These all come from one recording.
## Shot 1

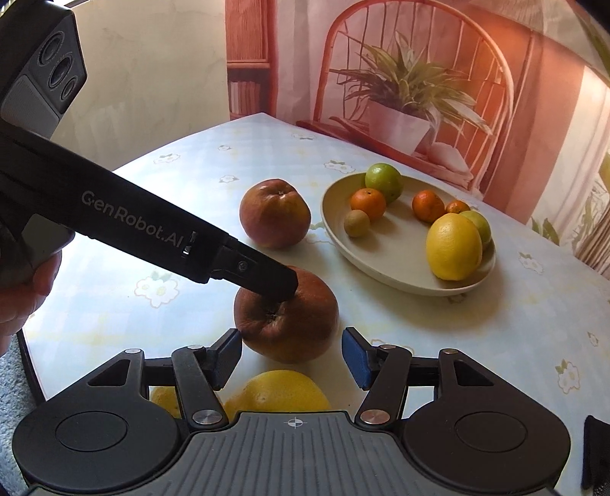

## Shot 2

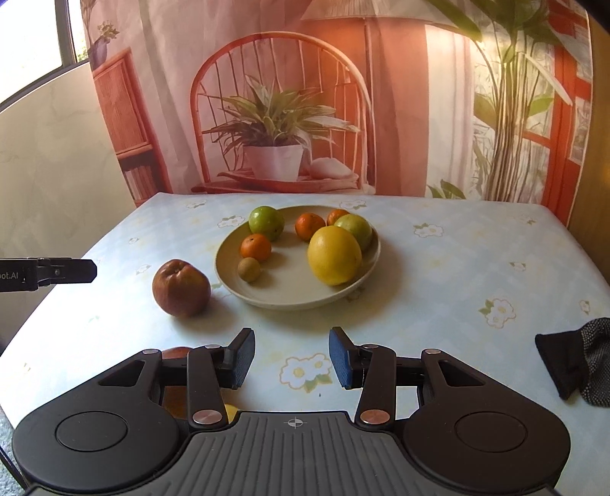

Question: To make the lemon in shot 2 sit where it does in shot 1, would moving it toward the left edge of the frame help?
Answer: No.

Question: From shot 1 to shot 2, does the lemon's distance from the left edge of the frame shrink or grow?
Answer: Shrink.

